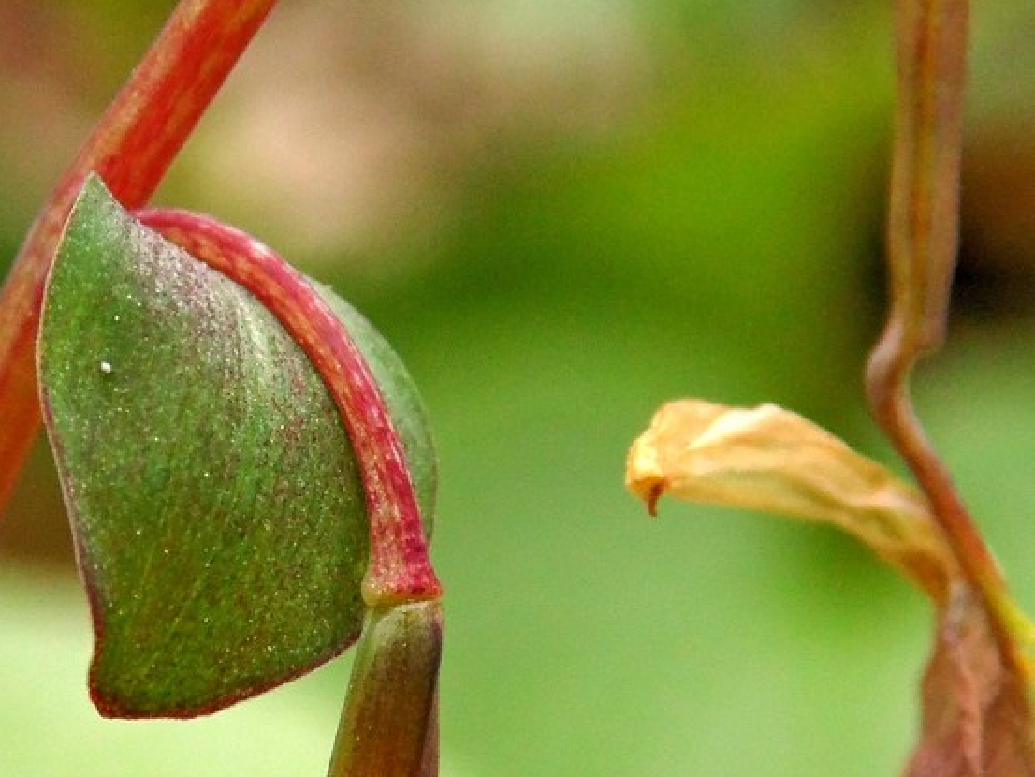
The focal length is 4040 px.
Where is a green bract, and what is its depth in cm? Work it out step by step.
Pixel: (199, 470)
Opposite edges: (94, 178), (262, 689)
Size in pixels = √((262 - 94)² + (689 - 178)²) = 538 px
Real size ≈ 1.0 cm
Depth = focal length × real size / size in pixels = 4040 × 1.0 / 538 = 7.5 cm
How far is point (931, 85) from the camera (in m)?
0.082
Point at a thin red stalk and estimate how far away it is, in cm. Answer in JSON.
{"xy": [345, 390], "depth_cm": 7.8}
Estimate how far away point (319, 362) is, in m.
0.079
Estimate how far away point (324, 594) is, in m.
0.078
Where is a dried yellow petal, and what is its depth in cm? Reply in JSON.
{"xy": [790, 480], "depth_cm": 8.7}
